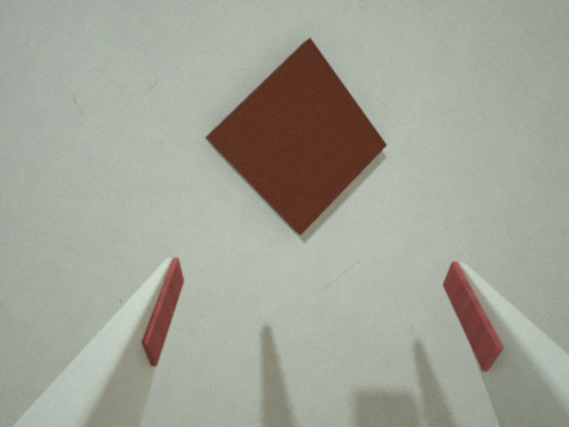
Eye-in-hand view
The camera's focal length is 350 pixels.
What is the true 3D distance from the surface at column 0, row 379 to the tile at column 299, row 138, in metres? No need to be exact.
0.20 m
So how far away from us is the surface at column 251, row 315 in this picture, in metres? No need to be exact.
0.22 m
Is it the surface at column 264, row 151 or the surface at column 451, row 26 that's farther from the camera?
the surface at column 451, row 26
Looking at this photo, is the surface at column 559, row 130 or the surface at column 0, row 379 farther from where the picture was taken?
the surface at column 559, row 130
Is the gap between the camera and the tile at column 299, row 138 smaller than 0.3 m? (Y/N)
Y
